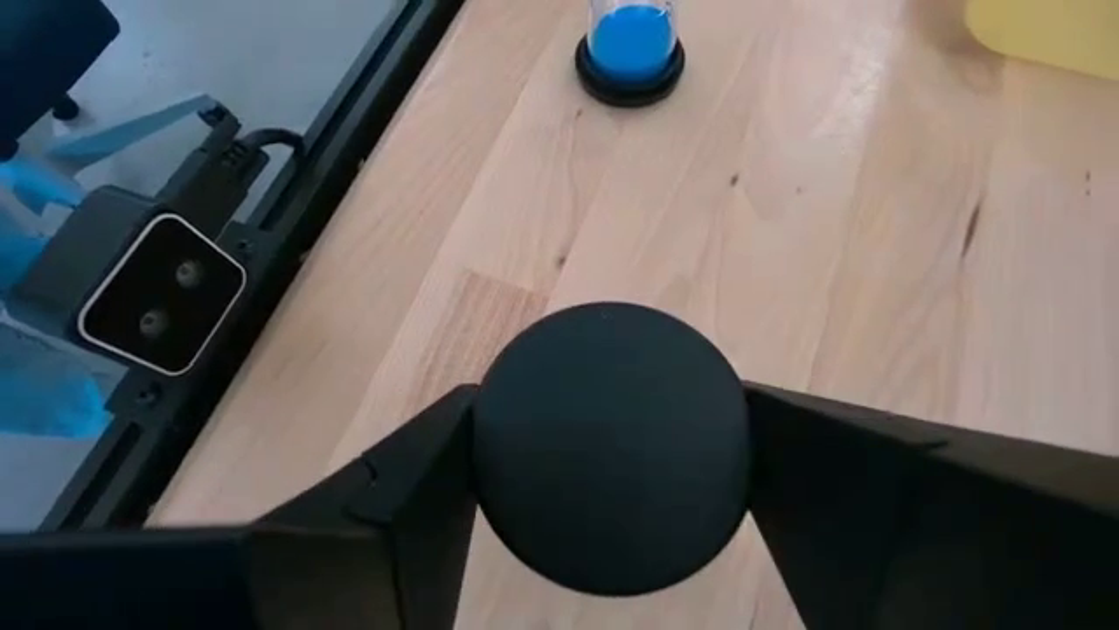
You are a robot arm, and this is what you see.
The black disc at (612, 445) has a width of 4.2 centimetres.
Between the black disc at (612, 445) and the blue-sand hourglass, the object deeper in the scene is the blue-sand hourglass.
